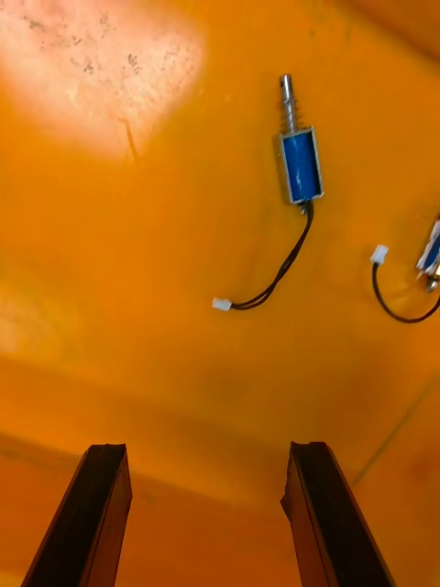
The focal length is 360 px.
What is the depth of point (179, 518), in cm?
21.5
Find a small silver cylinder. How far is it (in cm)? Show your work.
Pixel: (284, 83)
Endpoints: (284, 75), (294, 133)
Apparent size = sqrt((294 - 284)^2 + (133 - 75)^2) = 59 px
Actual size ≈ 2.4 cm
Distance = focal length * actual size / apparent size = 360 * 2.4 / 59 = 14.6 cm
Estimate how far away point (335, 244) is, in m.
0.180
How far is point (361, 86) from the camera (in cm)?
15.7
